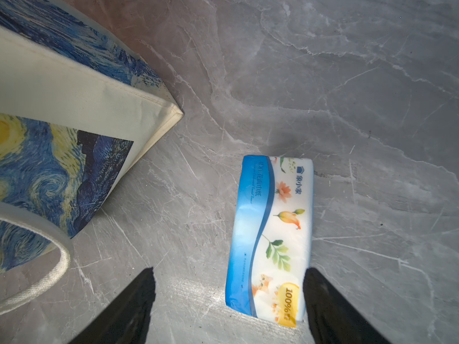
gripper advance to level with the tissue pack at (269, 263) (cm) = 5.2
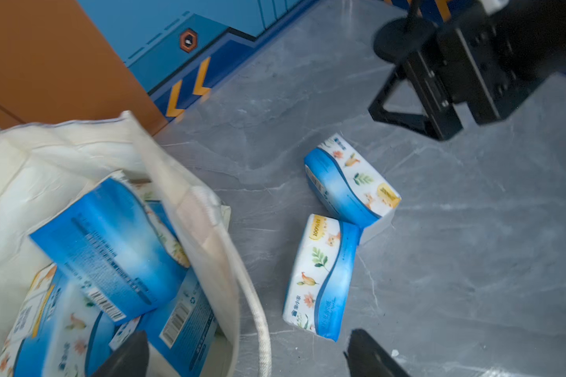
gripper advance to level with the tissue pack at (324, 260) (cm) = 19.8
